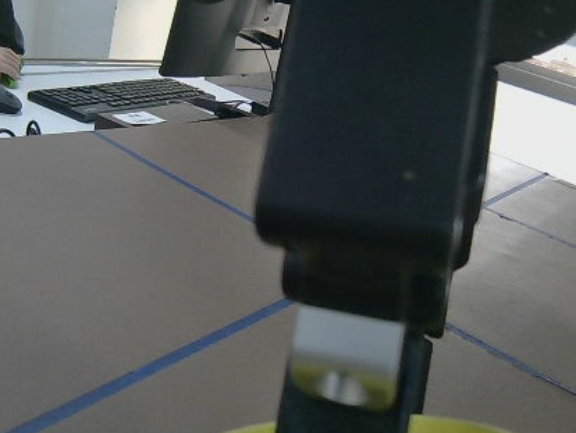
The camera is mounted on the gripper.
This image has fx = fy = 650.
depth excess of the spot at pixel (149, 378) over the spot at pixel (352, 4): 32.8 cm.
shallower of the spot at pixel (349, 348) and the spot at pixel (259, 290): The spot at pixel (349, 348).
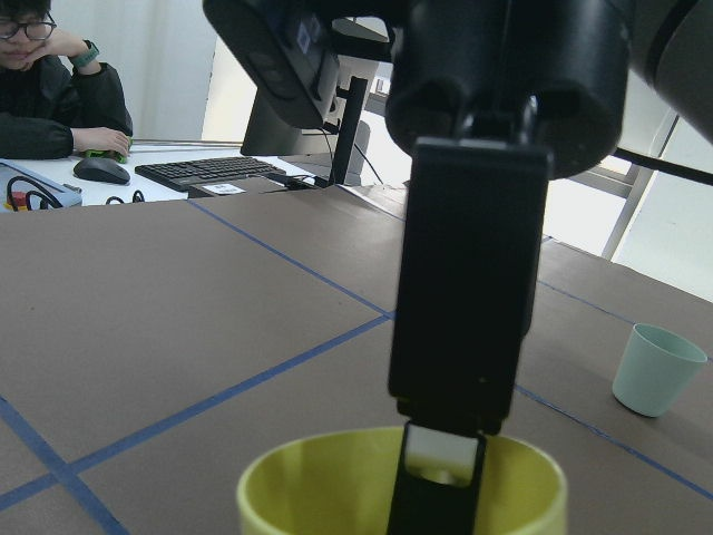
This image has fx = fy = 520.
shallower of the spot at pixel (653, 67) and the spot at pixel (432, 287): The spot at pixel (432, 287).
